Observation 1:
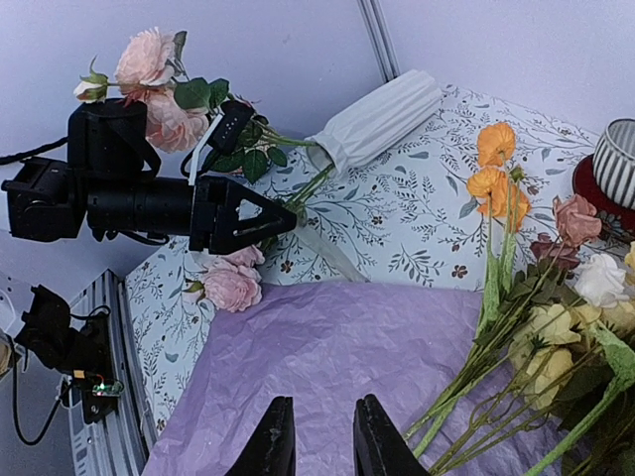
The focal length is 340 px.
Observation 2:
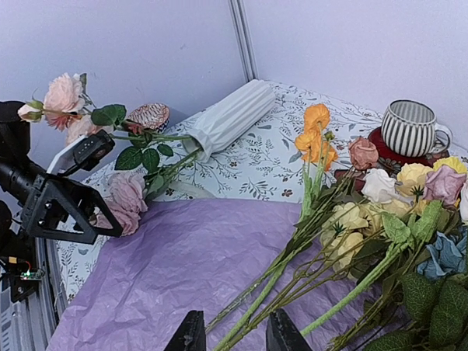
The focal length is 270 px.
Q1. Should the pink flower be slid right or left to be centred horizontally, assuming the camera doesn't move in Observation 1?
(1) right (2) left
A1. 1

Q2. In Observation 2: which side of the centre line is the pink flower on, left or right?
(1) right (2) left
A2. 1

